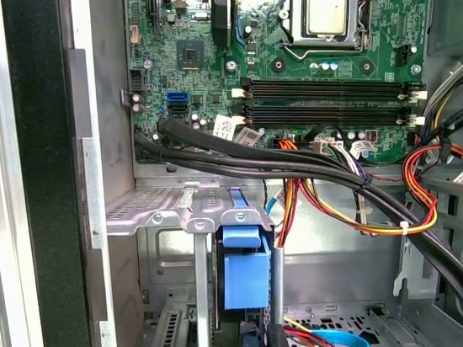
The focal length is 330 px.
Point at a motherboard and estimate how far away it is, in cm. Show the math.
Location: (254, 70)
Edge pixels: (129, 80), (420, 80)
Size in the image = 420 - 129 = 291 px
Physical size ≈ 24.4 cm
Depth = focal length × physical size / size in the image = 330 × 24.4 / 291 = 27.7 cm
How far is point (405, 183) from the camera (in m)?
0.262
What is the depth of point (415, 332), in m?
0.302
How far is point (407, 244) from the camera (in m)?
0.266
